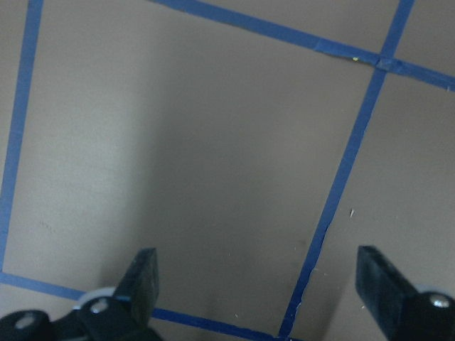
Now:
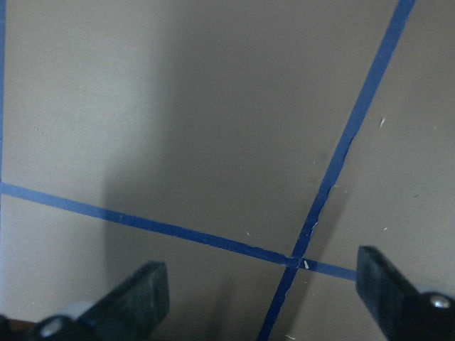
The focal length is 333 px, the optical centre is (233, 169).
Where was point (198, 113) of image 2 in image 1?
[191, 207]
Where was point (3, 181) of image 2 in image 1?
[4, 271]
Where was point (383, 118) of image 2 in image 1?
[352, 209]
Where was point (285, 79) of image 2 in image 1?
[266, 178]
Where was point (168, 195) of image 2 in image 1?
[162, 281]
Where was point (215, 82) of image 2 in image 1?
[206, 181]
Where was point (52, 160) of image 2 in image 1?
[54, 251]
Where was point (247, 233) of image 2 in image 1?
[236, 315]
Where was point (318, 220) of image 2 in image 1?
[301, 301]
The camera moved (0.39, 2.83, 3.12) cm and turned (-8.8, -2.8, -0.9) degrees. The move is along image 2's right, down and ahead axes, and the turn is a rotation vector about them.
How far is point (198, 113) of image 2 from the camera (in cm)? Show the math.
Match in image 1: (191, 207)
Lens distortion: small
Without the rotation = (191, 207) rotated by (8.8, 2.8, 0.9) degrees = (207, 155)
Parallax in y = 155 - 113 = 42 px
Pixels from centre = 155 - 169 = -14 px
Depth = (focal length * move down - pixels from centre * move ahead) / parallax = (333 * 2.83 - (-14) * 3.12) / 42 = (942.39 - (-43.68)) / 42 = 986.07 / 42 = 23.5 cm
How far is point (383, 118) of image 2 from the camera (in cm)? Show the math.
Match in image 1: (352, 209)
Lens distortion: small
Without the rotation = (352, 209) rotated by (8.8, 2.8, 0.9) degrees = (370, 160)
Parallax in y = 160 - 118 = 42 px
Pixels from centre = 160 - 169 = -9 px
Depth = (focal length * move down - pixels from centre * move ahead) / parallax = (333 * 2.83 - (-9) * 3.12) / 42 = (942.39 - (-28.08)) / 42 = 970.47 / 42 = 23.1 cm
